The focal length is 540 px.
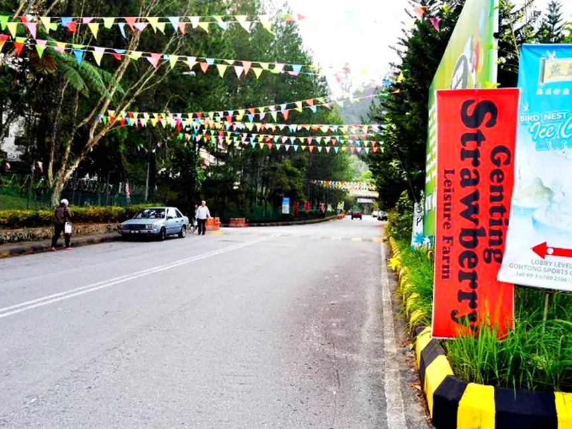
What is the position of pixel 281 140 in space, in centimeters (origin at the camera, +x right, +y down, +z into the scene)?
(-37, -593, 4303)

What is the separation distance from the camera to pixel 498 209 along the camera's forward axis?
467cm

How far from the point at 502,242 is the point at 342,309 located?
4.20m

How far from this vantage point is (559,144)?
4276mm

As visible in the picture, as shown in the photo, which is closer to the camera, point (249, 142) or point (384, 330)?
point (384, 330)

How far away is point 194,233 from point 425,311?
23016mm

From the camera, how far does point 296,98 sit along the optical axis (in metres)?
41.3

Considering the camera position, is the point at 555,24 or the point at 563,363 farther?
the point at 555,24

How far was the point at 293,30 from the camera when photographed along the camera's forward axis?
4047 cm

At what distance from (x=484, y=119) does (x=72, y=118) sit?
67.8 feet

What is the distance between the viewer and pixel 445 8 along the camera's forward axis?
10717mm

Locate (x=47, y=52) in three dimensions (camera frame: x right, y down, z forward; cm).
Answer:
(-778, -528, 1752)

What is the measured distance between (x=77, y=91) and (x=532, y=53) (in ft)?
68.6

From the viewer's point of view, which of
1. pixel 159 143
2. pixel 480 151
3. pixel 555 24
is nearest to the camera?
pixel 480 151

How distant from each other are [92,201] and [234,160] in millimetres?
16103

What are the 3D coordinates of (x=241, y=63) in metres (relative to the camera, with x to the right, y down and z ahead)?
(-2.72, -9.12, 32.53)

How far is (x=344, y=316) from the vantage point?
26.0ft

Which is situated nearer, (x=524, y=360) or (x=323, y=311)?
(x=524, y=360)

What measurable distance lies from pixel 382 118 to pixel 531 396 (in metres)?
19.5

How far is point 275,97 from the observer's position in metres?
41.6

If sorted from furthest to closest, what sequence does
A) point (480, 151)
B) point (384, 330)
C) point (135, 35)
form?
point (135, 35), point (384, 330), point (480, 151)

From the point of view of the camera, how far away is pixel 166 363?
5243 mm

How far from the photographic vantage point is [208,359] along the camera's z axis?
17.9 ft
